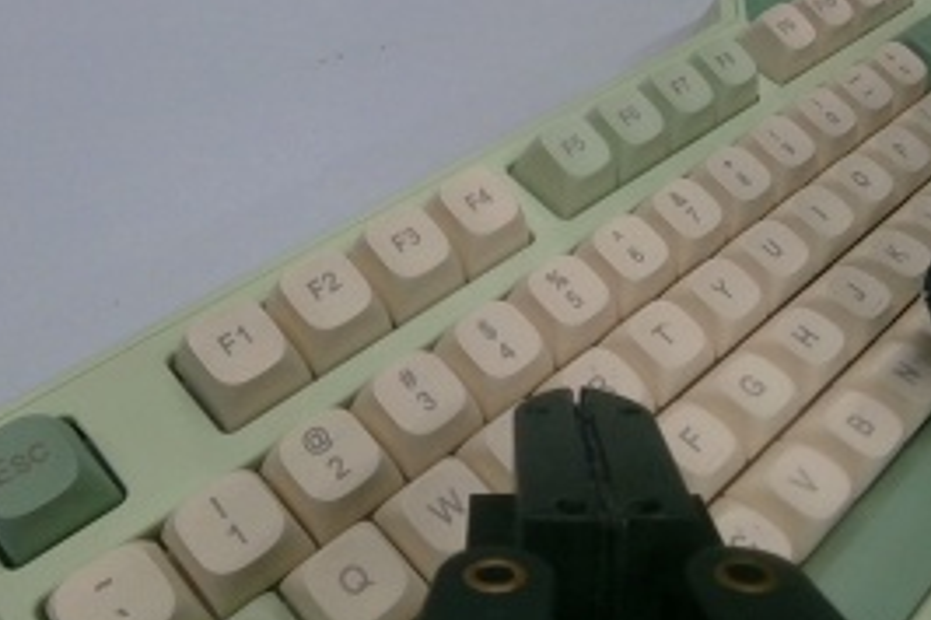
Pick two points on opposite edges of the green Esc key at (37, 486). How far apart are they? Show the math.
Actual span ≈ 1.9 cm
Endpoints: (0, 429), (69, 535)
Apparent span = √((69 − 0)² + (535 − 429)²) = 126 px
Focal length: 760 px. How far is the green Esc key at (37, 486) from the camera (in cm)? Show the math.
Depth = focal length × actual span / apparent span = 760 × 1.9 / 126 = 11.5 cm
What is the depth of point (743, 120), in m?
0.195
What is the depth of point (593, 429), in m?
0.087
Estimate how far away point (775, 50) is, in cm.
20.5
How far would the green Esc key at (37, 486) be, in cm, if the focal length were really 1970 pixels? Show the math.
Depth = focal length × actual span / apparent span = 1970 × 1.9 / 126 = 29.7 cm
